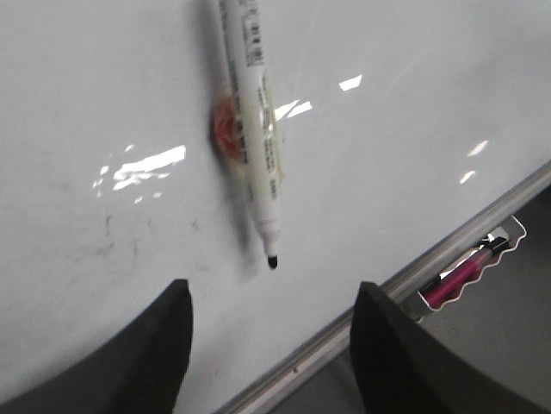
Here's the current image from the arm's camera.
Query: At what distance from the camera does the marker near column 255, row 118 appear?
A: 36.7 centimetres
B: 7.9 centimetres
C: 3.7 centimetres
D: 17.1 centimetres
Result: D: 17.1 centimetres
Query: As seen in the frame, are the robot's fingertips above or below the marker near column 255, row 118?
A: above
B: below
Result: B: below
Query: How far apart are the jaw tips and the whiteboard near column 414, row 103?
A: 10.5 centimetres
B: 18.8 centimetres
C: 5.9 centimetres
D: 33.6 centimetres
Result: B: 18.8 centimetres
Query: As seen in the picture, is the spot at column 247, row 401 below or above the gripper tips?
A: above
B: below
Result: B: below
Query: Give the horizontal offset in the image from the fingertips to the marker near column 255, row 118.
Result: 0.7 centimetres to the left
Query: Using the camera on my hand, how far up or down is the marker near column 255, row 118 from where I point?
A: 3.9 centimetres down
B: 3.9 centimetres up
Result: B: 3.9 centimetres up
